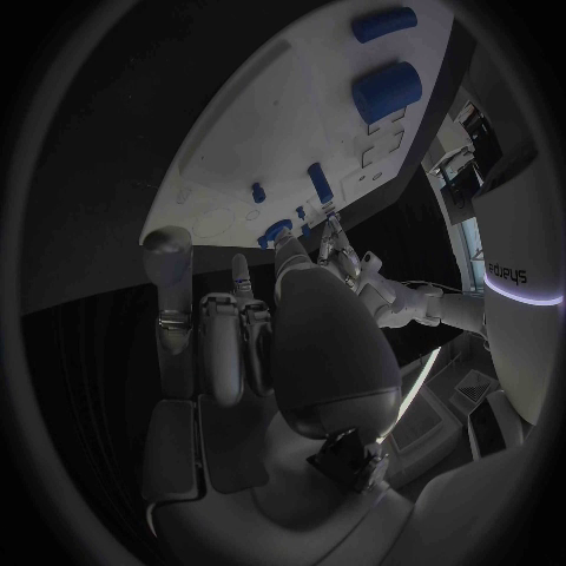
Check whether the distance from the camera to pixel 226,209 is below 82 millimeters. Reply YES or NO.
NO
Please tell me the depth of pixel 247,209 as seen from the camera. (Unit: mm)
about 216 millimeters
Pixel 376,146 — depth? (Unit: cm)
about 15.5 centimeters
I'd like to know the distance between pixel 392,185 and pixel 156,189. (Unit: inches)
about 21.9 inches
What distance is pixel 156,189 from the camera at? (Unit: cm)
about 11.5 centimeters
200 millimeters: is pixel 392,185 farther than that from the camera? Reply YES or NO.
YES
